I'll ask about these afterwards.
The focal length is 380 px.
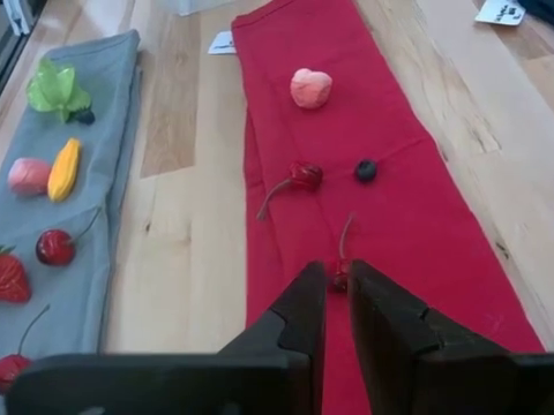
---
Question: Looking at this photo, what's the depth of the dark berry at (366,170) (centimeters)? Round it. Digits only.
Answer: 24

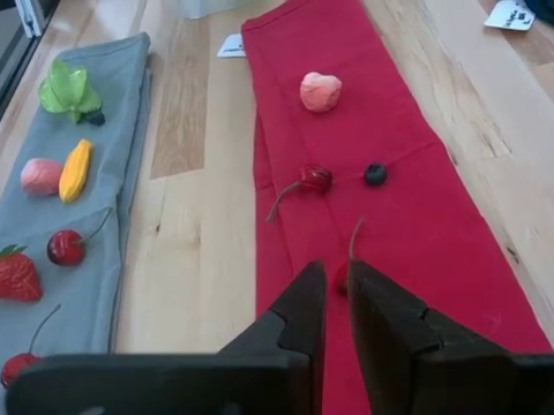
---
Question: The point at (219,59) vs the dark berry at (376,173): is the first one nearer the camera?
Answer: Nope

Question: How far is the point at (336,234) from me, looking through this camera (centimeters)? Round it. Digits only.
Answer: 23

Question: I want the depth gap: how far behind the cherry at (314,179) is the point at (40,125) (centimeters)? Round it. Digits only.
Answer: 13

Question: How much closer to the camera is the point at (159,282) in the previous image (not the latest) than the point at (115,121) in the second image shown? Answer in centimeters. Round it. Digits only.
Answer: 11

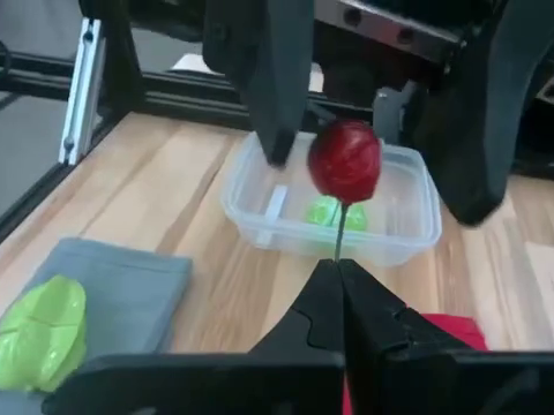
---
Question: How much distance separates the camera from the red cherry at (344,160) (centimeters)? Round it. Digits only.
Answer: 10

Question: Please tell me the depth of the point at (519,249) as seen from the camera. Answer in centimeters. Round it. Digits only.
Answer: 33

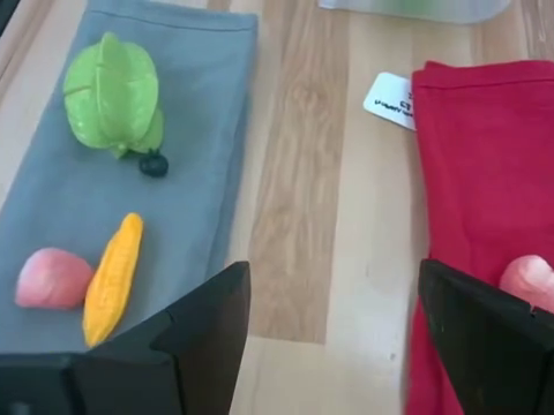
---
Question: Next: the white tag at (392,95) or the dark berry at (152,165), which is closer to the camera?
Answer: dark berry

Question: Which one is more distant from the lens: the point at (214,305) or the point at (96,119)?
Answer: point at (96,119)

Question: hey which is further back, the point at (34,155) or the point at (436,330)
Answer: point at (34,155)

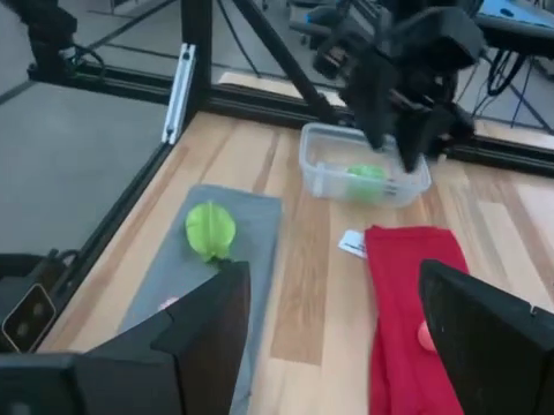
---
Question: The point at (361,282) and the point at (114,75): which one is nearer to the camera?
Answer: point at (361,282)

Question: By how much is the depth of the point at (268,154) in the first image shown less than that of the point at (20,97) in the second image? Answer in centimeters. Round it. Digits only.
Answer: 16

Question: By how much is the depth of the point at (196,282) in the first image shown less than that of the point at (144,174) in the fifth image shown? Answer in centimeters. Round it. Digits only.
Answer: 25

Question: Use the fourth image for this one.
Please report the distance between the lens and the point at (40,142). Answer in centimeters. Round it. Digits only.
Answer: 22

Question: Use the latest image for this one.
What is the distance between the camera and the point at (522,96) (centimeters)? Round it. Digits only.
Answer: 335

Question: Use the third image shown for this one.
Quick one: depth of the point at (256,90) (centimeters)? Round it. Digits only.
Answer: 10

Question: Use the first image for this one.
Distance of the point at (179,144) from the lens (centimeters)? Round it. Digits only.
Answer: 32

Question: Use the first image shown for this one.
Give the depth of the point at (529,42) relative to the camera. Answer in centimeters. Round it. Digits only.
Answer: 29

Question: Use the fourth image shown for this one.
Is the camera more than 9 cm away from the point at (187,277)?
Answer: Yep

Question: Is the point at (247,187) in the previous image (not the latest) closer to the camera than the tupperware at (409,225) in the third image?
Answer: Yep

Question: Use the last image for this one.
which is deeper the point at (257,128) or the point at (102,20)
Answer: point at (102,20)

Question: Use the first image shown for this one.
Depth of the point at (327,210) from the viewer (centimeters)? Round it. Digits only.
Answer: 24

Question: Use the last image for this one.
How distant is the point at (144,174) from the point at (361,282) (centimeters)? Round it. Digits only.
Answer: 30

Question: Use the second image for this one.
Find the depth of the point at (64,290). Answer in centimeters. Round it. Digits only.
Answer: 26

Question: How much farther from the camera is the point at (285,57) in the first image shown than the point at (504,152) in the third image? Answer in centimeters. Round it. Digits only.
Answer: 25

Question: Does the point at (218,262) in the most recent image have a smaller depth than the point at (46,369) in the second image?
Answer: Nope

